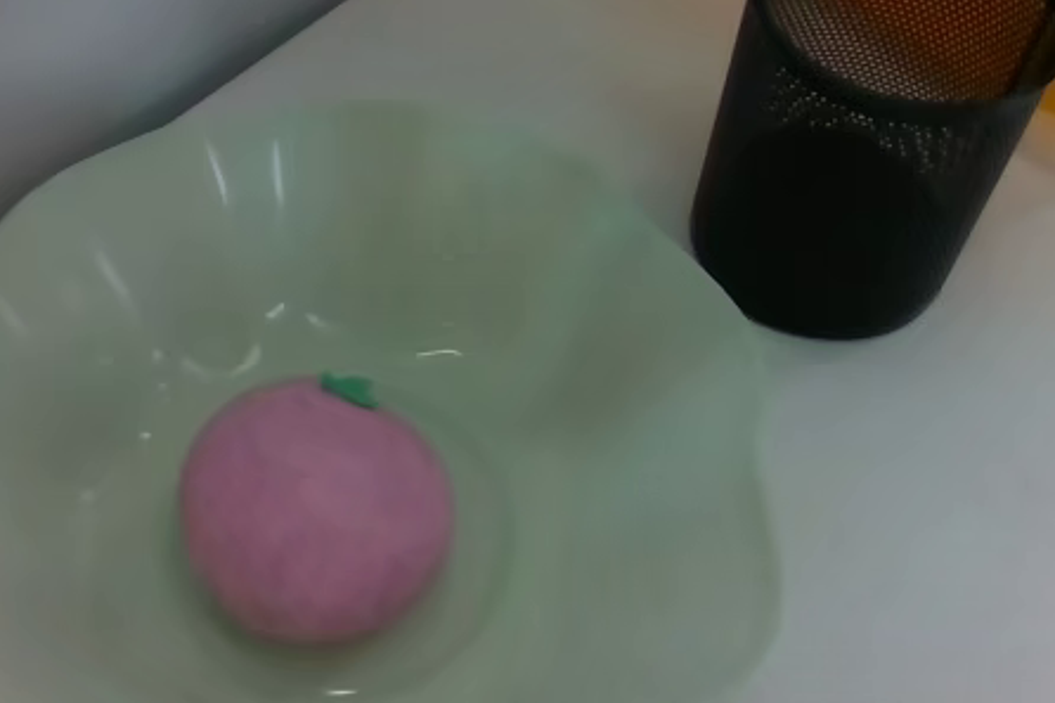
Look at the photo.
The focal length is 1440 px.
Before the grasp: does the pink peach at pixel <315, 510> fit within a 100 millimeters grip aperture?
Yes
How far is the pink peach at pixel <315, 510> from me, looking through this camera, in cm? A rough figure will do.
33 centimeters
